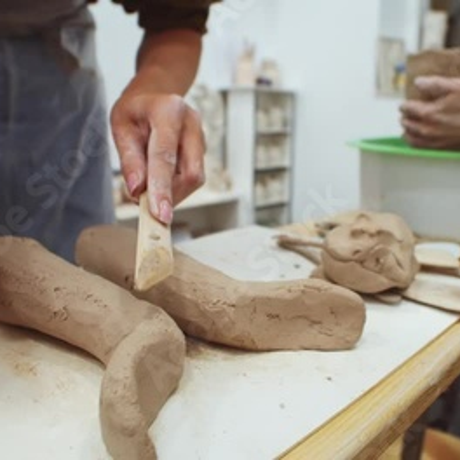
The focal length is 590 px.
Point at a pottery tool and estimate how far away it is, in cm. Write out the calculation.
Pixel: (152, 248)
Edges: (147, 194), (152, 286)
Span in the image = √((152 − 147)² + (286 − 194)²) = 92 px
Real span ≈ 7.9 cm
Distance = focal length × real span / span in the image = 590 × 7.9 / 92 = 50.7 cm
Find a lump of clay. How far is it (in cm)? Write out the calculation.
Pixel: (232, 298)
Edges: (75, 253), (361, 333)
Span in the image = √((361 − 75)² + (333 − 253)²) = 297 px
Real span ≈ 27.8 cm
Distance = focal length × real span / span in the image = 590 × 27.8 / 297 = 55.2 cm
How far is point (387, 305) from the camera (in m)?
0.637
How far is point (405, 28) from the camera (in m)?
2.284
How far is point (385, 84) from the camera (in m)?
2.257
